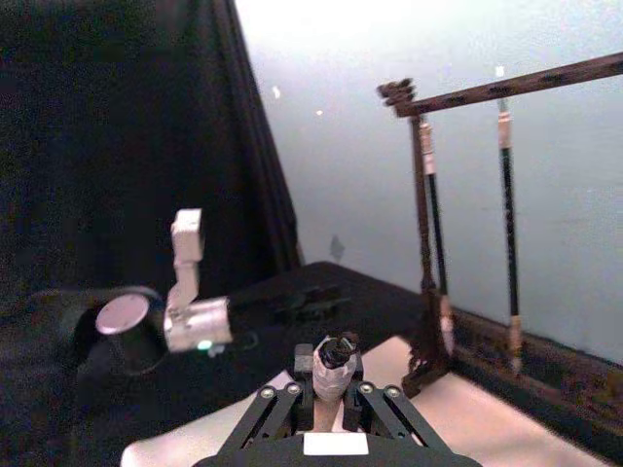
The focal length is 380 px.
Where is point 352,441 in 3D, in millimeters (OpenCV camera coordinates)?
(11, 53, 97)

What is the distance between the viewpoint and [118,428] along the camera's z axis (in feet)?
1.730

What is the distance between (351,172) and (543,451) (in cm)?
58.3

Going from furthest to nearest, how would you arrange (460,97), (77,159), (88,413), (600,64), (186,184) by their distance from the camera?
1. (186,184)
2. (77,159)
3. (88,413)
4. (460,97)
5. (600,64)

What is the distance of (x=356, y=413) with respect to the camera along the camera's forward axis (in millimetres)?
134

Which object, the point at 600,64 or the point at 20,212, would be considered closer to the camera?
the point at 600,64

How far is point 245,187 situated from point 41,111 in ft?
1.628

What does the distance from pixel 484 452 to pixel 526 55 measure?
439mm

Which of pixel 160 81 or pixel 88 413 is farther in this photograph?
pixel 160 81

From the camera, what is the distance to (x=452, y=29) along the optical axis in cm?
51.5

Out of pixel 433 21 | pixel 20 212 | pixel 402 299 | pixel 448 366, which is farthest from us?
pixel 20 212

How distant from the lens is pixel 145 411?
1.812 ft

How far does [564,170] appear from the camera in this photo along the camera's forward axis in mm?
447

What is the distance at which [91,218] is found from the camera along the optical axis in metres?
0.859

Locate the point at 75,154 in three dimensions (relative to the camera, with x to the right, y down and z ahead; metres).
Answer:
(-0.513, -0.175, 0.834)

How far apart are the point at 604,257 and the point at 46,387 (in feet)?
3.378

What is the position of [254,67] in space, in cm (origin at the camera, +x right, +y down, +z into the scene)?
(-14.9, -45.5, 104.3)

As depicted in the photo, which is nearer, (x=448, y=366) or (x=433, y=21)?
(x=448, y=366)

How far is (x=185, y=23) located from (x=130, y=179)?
1.384 ft

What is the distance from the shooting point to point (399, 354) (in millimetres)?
559

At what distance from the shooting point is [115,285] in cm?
89.8

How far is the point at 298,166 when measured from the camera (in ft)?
3.320

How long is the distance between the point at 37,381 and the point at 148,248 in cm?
36.0
